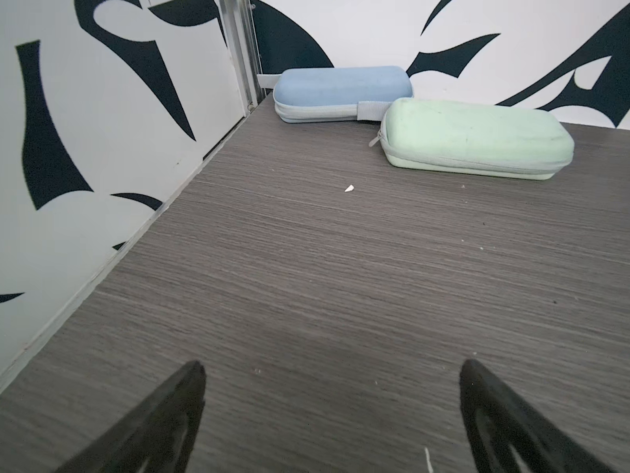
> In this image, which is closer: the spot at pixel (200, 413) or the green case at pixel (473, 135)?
The nearer one is the spot at pixel (200, 413).
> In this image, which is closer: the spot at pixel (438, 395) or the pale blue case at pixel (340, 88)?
The nearer one is the spot at pixel (438, 395).
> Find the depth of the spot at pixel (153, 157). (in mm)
Somewhere near 312 mm.
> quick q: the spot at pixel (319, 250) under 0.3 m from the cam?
Yes
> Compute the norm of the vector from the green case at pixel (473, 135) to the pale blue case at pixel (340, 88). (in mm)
About 168 mm, straight-line.
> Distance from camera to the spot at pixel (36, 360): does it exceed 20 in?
No
